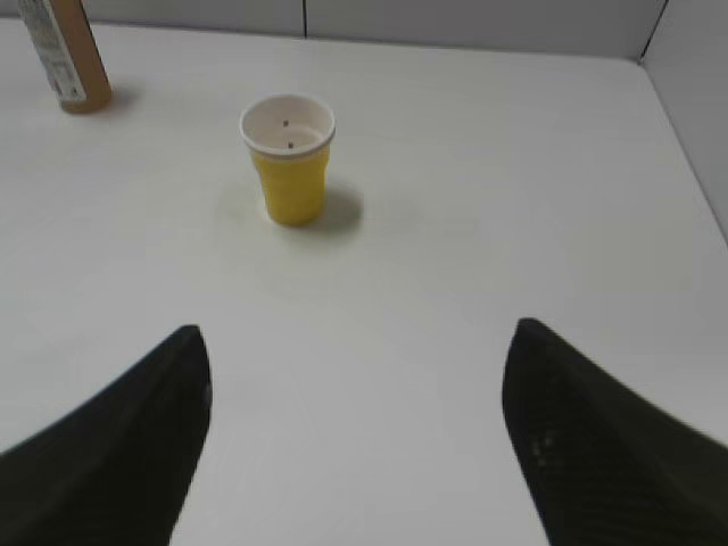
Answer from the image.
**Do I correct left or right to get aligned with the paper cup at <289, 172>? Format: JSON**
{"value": "left"}

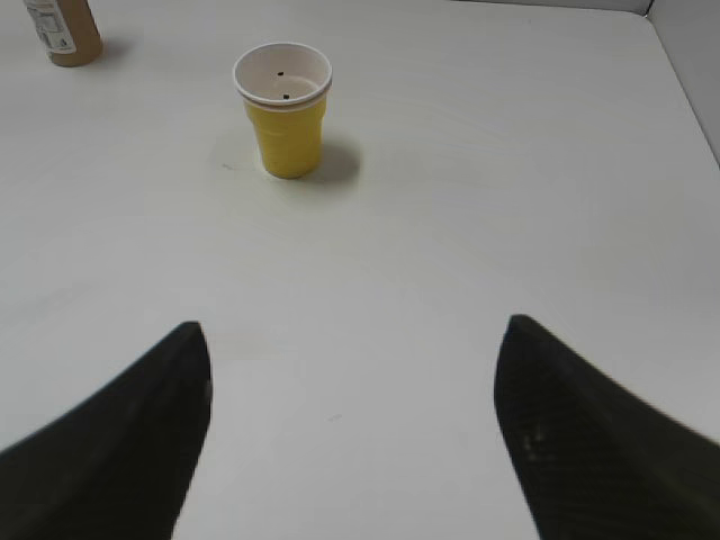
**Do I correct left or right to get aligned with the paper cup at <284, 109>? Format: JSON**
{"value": "left"}

